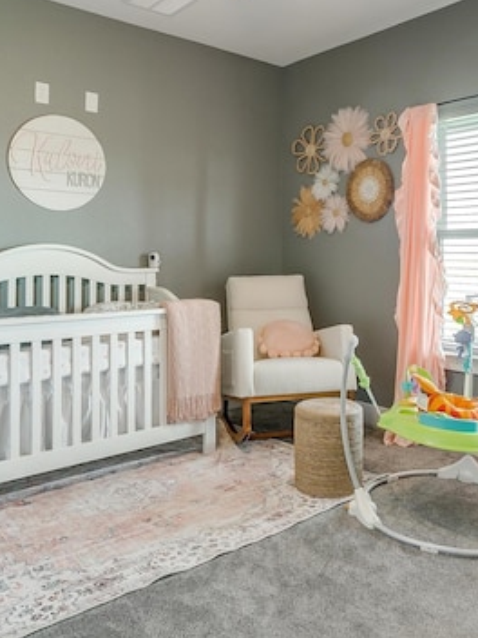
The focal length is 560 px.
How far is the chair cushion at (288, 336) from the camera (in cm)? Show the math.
Opposite edges: (257, 341), (319, 338)
Physical size ≈ 39.6 cm
Size in pixels = √((319 - 257)² + (341 - 338)²) = 62 px
Depth = focal length × physical size / size in pixels = 560 × 39.6 / 62 = 357.7 cm
